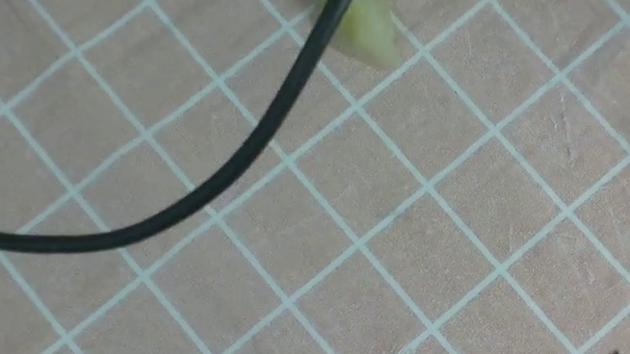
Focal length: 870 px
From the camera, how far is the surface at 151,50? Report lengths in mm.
402 millimeters
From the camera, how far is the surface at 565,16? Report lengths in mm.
401 millimeters
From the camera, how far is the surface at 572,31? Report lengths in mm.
399 millimeters
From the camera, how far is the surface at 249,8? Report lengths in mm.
405 millimeters
